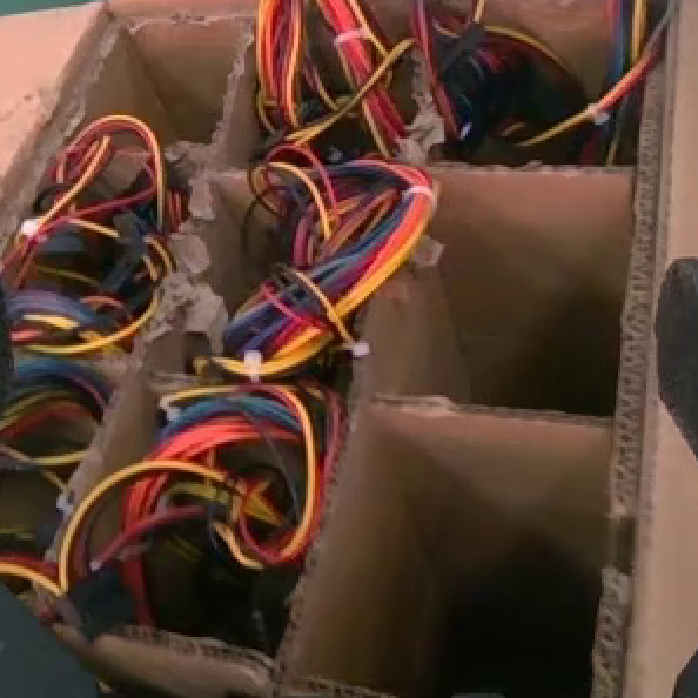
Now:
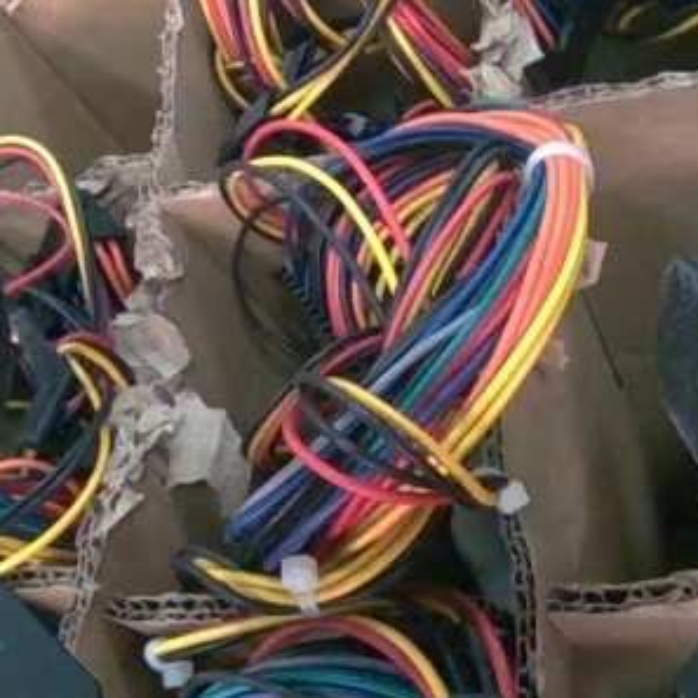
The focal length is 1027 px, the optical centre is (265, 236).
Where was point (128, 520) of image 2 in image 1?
[163, 337]
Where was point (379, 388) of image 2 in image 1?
[310, 277]
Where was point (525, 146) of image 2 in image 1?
[406, 185]
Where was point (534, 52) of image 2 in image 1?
[440, 137]
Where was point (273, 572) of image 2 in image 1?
[242, 359]
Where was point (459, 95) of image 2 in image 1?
[392, 152]
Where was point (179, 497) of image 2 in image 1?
[188, 338]
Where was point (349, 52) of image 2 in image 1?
[337, 114]
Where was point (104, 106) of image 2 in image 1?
[173, 105]
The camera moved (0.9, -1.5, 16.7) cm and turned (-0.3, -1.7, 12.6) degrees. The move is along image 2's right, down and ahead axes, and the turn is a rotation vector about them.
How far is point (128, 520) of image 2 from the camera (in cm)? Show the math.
Match in image 1: (163, 337)
Lens distortion: small
Corrected for the turn = (163, 337) rotated by (0.3, 1.7, -12.6) degrees = (217, 348)
Shift in y = 348 − 520 = -172 px
Pixels from centre = 348 − 236 = 112 px
Depth = (focal length × move down − pixels from centre × move ahead) / shift = (1027 × (-1.5) − 112 × 16.7) / (-172) = (-1540.5 − 1870.4) / (-172) = -3410.9 / (-172) = 19.8 cm
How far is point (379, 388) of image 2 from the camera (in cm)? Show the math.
Match in image 1: (310, 277)
Lens distortion: small
Corrected for the turn = (310, 277) rotated by (0.3, 1.7, -12.6) degrees = (348, 258)
Shift in y = 258 − 388 = -130 px
Pixels from centre = 258 − 236 = 22 px
Depth = (focal length × move down − pixels from centre × move ahead) / shift = (1027 × (-1.5) − 22 × 16.7) / (-130) = (-1540.5 − 367.4) / (-130) = -1907.9 / (-130) = 14.7 cm
